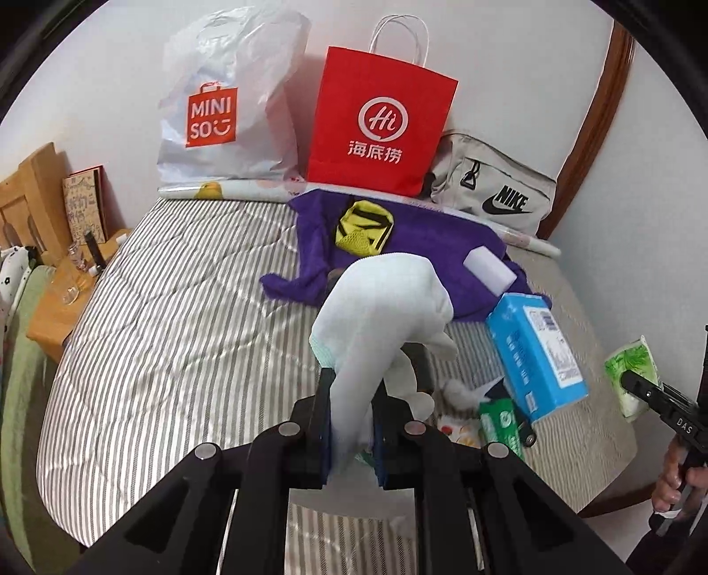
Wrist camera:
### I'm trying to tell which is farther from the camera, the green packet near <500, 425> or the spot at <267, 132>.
the spot at <267, 132>

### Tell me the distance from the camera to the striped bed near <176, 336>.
23.5 cm

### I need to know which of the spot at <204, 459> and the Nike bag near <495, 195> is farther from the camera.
the Nike bag near <495, 195>

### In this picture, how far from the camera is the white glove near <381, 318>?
9.1 cm

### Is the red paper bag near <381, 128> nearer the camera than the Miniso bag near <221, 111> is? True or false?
false

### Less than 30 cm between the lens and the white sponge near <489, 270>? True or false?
false

